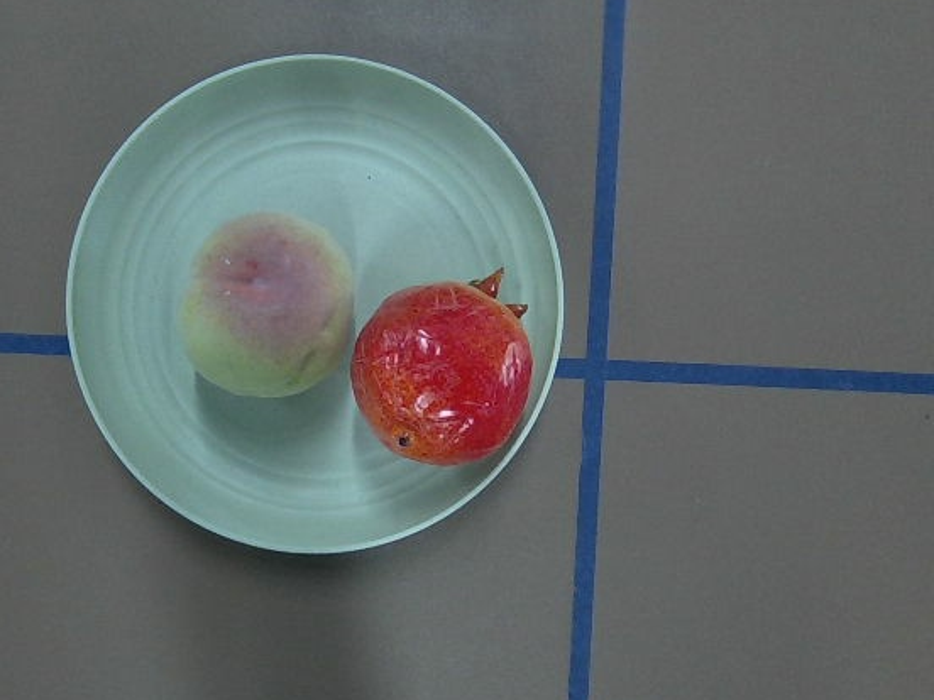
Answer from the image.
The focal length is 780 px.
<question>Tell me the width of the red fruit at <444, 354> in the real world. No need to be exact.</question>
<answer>73 mm.</answer>
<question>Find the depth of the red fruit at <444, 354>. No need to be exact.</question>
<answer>303 mm.</answer>
